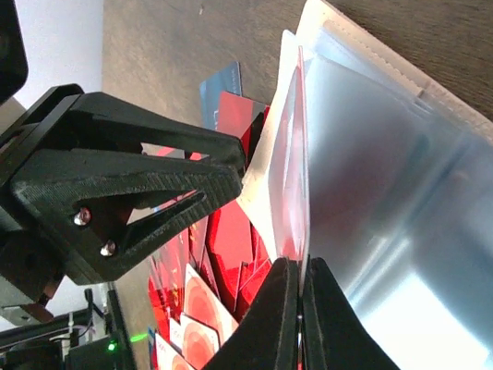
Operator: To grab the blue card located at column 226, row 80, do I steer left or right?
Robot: left
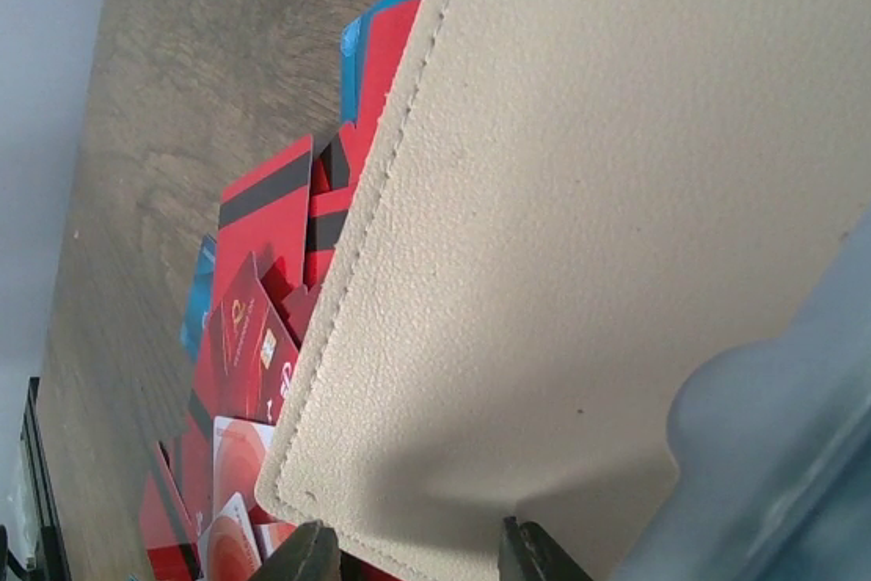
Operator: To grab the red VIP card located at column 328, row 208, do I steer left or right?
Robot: left
